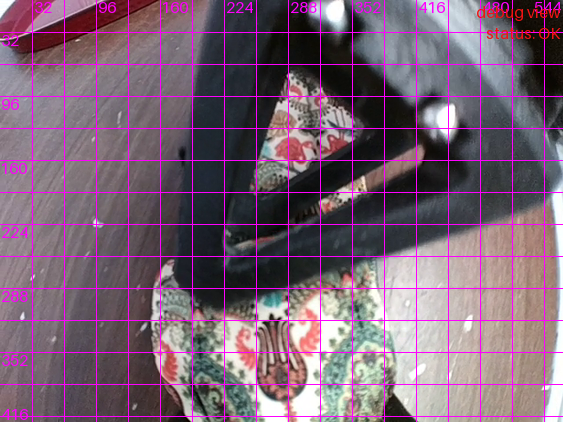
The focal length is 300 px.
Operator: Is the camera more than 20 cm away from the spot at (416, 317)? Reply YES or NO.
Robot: NO
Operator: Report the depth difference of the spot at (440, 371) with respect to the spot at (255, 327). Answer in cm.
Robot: 3.7 cm
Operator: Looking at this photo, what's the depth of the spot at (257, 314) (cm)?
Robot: 6.9 cm
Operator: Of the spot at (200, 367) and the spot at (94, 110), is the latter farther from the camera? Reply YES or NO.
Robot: YES
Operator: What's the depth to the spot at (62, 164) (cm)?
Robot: 13.4 cm
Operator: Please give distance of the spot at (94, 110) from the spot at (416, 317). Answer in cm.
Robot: 21.0 cm
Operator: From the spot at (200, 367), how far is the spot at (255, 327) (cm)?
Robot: 1.7 cm
